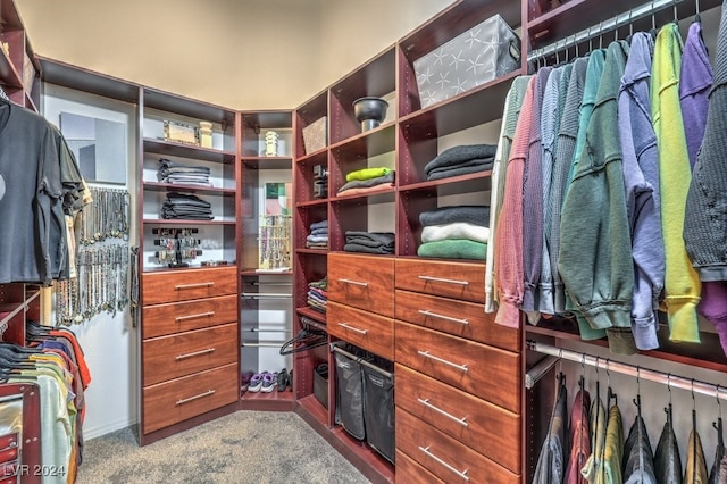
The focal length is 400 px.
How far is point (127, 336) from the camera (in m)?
2.647
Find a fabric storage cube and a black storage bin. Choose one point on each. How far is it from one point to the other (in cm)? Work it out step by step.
Fabric storage cube: pixel (467, 61), depth ≈ 169.3 cm
Black storage bin: pixel (379, 411), depth ≈ 210.1 cm
Gap in the image plane ≈ 168.3 cm
Depth gap = 210.1 − 169.3 = 40.8 cm
Straight-line distance = √(gap in the image plane² + depth gap²) = √(168.3² + 40.8²) = 173.2 cm
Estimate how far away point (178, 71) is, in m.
2.807
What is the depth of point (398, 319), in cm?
190.8
